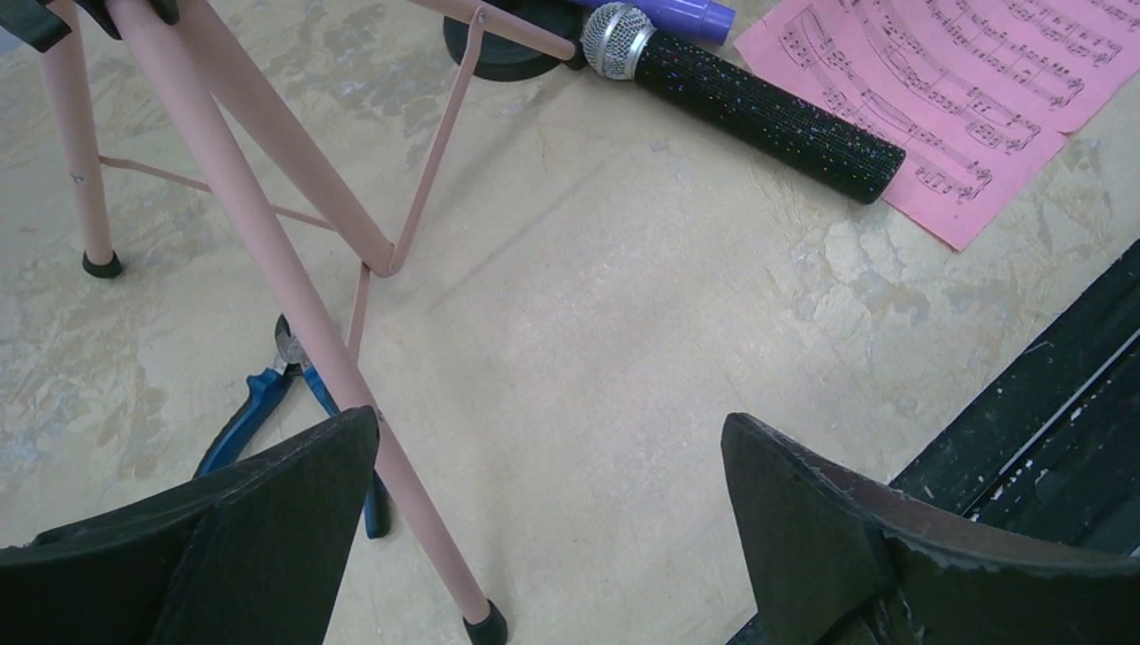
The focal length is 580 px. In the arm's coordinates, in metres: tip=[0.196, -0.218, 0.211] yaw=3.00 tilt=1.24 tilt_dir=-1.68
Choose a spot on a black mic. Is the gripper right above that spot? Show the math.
Black mic: pixel (828, 148)
Going straight down, the gripper lands at: (592, 504)
Gap right in the picture ≈ 0.154 m
Gap up in the picture ≈ 0.214 m
Picture right, in the arm's axes = (cos(yaw), sin(yaw)) = (cos(3.00), sin(3.00)) = (-0.990, 0.141)
Picture up, in the arm's axes = (-sin(yaw), cos(yaw)) = (-0.141, -0.990)
Move = gap right × picture right + gap up × picture up = 0.154 × (-0.990, 0.141) + 0.214 × (-0.141, -0.990) = (-0.183, -0.190) m
Goal = tip + move = (0.196, -0.218) + (-0.183, -0.190) = (0.013, -0.408) m
Length of the move = √((-0.183)² + (-0.190)²) = 0.264 m
Lined up (within 0.02 m)? 0.264 ≥ 0.02, so no
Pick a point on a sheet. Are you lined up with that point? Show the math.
Sheet: pixel (971, 79)
Going straight down, the gripper lands at: (592, 504)
Gap right in the picture ≈ 0.278 m
Gap up in the picture ≈ 0.293 m
Picture right, in the arm's axes = (cos(yaw), sin(yaw)) = (cos(3.00), sin(3.00)) = (-0.990, 0.141)
Picture up, in the arm's axes = (-sin(yaw), cos(yaw)) = (-0.141, -0.990)
Move = gap right × picture right + gap up × picture up = 0.278 × (-0.990, 0.141) + 0.293 × (-0.141, -0.990) = (-0.317, -0.251) m
Goal = tip + move = (0.196, -0.218) + (-0.317, -0.251) = (-0.121, -0.469) m
Length of the move = √((-0.317)² + (-0.251)²) = 0.404 m
Lined up (within 0.02 m)? 0.404 ≥ 0.02, so no
